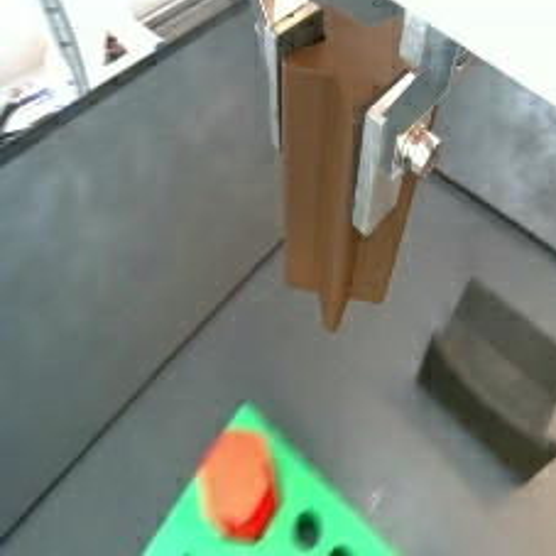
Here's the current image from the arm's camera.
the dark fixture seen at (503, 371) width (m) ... 0.142
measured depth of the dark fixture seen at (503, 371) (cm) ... 40.4
